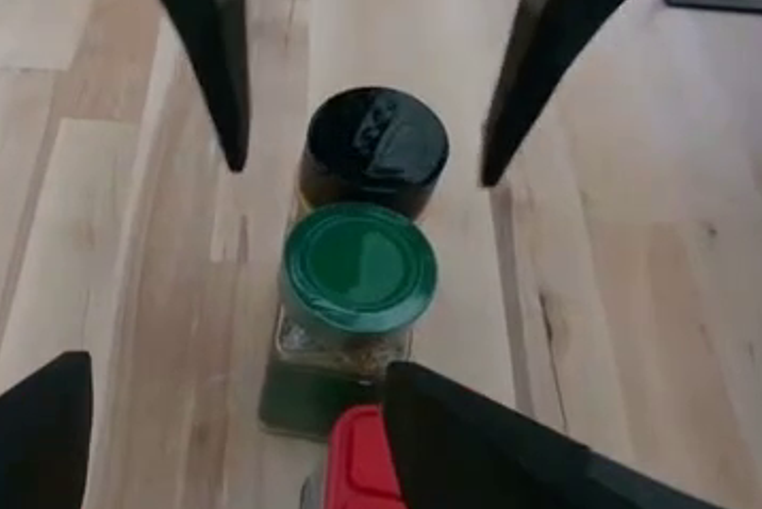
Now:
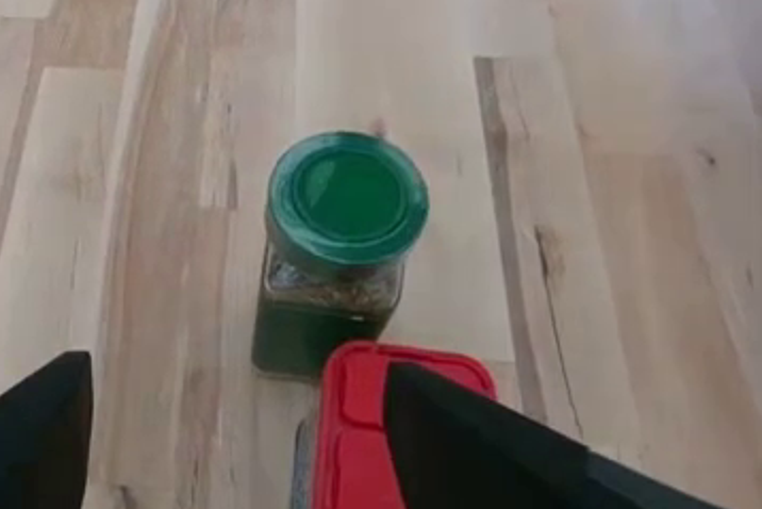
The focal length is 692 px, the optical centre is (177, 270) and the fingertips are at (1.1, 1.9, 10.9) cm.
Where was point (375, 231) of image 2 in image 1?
[387, 299]
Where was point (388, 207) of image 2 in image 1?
[400, 277]
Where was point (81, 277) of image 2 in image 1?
[92, 327]
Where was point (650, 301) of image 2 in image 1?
[652, 367]
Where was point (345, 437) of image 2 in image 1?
[352, 502]
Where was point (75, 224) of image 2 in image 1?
[88, 273]
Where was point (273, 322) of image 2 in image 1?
[282, 381]
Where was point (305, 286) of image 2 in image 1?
[315, 349]
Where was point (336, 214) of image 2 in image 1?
[349, 282]
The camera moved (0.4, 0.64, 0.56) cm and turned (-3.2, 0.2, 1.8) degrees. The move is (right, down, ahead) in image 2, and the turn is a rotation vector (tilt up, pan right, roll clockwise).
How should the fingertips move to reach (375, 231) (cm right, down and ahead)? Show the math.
Match in image 1: (387, 299)
Lens distortion: small
With the camera's turn undone = (387, 299) rotated by (3.2, -0.2, -1.8) degrees = (384, 254)
Parallax in y = 254 - 231 = 23 px
Pixels from centre = 254 - 270 = -16 px
Depth = (focal length * move down - pixels from centre * move ahead) / parallax = (692 * 0.64 - (-16) * 0.56) / 23 = (442.88 - (-8.96)) / 23 = 451.84 / 23 = 19.6 cm
Right of the camera = (x - centre x) * depth / focal length = (375 - 177) * 19.6 / 692 = 5.6 cm
Down from the camera = (y - centre y) * depth / focal length = (231 - 270) * 19.6 / 692 = -1.1 cm
Offset = (right, down, depth) - fingertips = (5.6, -1.1, 19.6) - (1.1, 1.9, 10.9) = (4.5, -3.0, 8.7) cm
Between the fingers? no
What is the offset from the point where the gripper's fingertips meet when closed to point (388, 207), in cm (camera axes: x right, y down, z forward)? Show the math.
Match in image 1: (400, 277)
Lens distortion: small
With the camera's turn undone = (400, 277) rotated by (3.2, -0.2, -1.8) degrees = (397, 231)
Parallax in y = 231 - 207 = 24 px
Pixels from centre = 231 - 270 = -39 px
Depth = (focal length * move down - pixels from centre * move ahead) / parallax = (692 * 0.64 - (-39) * 0.56) / 24 = (442.88 - (-21.84)) / 24 = 464.72 / 24 = 19.4 cm
Right of the camera = (x - centre x) * depth / focal length = (388 - 177) * 19.4 / 692 = 5.9 cm
Down from the camera = (y - centre y) * depth / focal length = (207 - 270) * 19.4 / 692 = -1.8 cm
Offset = (right, down, depth) - fingertips = (5.9, -1.8, 19.4) - (1.1, 1.9, 10.9) = (4.8, -3.7, 8.5) cm
Between the fingers? no
